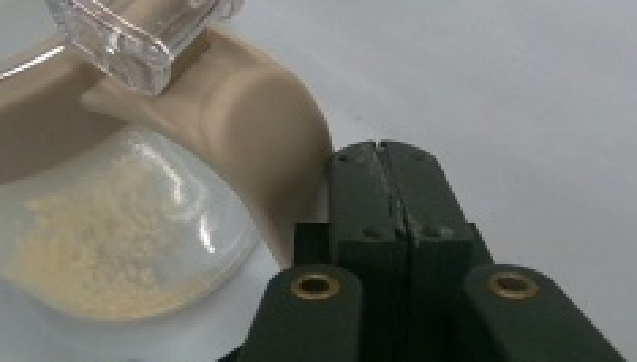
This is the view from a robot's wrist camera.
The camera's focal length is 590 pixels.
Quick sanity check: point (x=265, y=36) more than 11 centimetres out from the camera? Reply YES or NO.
YES
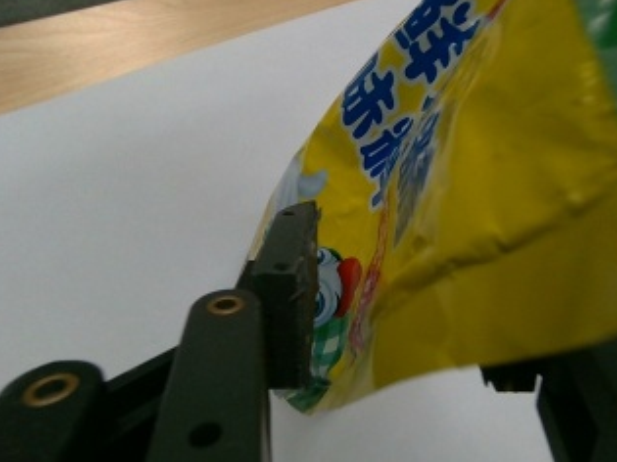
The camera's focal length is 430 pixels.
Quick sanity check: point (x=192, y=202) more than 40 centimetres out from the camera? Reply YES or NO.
NO
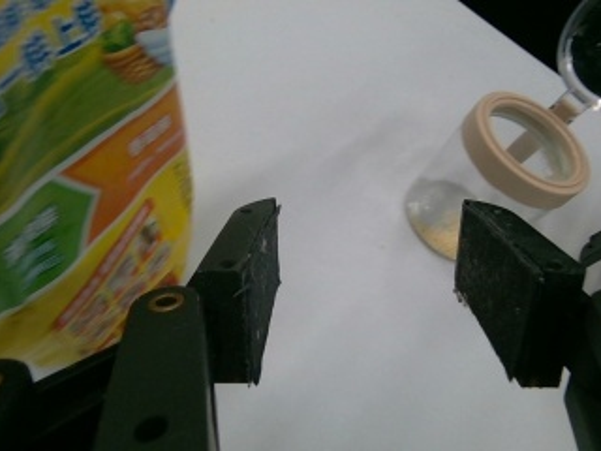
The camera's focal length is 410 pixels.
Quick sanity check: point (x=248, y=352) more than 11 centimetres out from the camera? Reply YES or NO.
NO
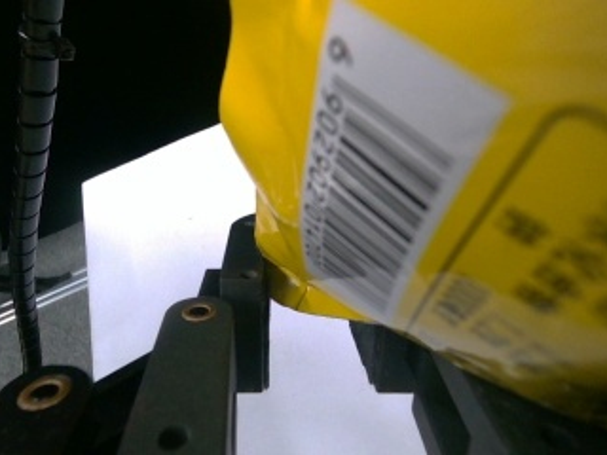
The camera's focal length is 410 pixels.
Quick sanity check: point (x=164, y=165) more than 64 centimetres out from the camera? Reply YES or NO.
NO
